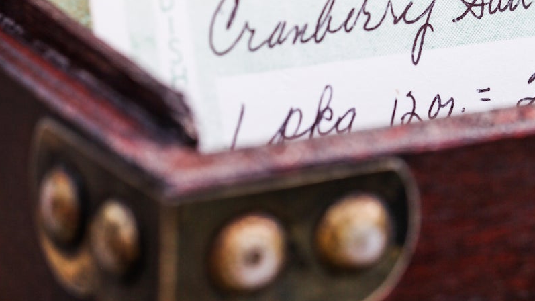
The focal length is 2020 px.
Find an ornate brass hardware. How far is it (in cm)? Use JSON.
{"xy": [220, 244], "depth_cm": 20.6}
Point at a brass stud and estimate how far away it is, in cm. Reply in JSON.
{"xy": [60, 207], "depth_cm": 21.4}
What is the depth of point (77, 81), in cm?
22.3
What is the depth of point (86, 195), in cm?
21.3
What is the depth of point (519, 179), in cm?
22.0
